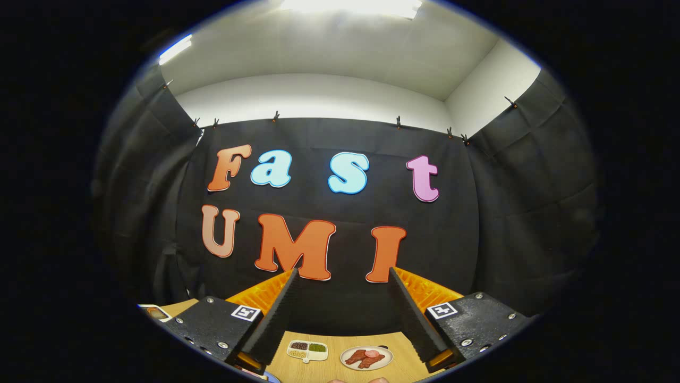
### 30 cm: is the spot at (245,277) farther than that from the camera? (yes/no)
Yes

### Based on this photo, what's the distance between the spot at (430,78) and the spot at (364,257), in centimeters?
Around 231.7 cm

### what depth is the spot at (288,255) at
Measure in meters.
Around 0.701 m

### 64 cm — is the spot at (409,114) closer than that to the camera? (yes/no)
No

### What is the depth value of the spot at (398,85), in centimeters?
Around 168.7 cm

